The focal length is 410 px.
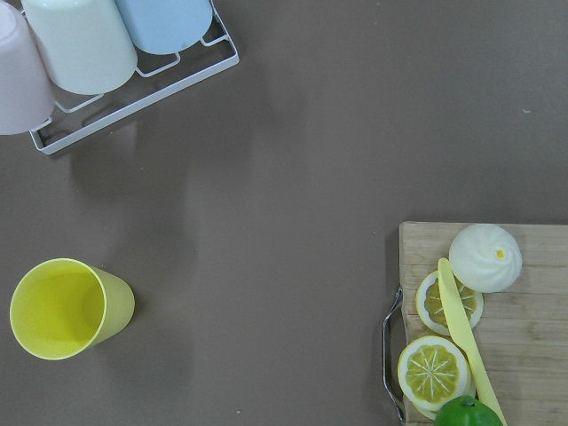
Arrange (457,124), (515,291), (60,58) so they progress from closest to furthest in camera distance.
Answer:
(60,58) → (515,291) → (457,124)

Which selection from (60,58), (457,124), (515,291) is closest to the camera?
(60,58)

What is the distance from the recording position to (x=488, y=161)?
1.339 feet

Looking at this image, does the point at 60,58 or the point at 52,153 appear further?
the point at 52,153

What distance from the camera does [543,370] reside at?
354 millimetres

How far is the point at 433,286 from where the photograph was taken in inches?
14.38

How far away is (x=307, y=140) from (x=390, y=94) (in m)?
0.099

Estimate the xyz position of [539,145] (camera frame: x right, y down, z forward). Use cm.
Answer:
(25.3, -7.0, 41.0)

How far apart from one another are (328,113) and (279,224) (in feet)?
0.417

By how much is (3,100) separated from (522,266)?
452 mm

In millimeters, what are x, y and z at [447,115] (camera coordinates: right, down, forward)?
(166, -101, 419)

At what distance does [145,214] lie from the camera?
0.411 m

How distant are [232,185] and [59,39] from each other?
187mm

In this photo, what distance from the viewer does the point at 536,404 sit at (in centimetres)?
34.9

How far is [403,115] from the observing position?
0.421 metres

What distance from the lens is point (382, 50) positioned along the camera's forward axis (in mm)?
436

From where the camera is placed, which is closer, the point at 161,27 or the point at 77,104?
the point at 161,27

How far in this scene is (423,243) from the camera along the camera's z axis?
0.379 m

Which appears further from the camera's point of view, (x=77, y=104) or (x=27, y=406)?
(x=77, y=104)

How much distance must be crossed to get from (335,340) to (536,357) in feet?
0.570

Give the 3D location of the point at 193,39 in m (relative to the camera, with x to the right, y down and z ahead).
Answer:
(-0.077, -0.149, 0.350)

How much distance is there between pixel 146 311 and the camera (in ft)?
1.288

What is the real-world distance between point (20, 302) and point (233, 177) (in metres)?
0.210
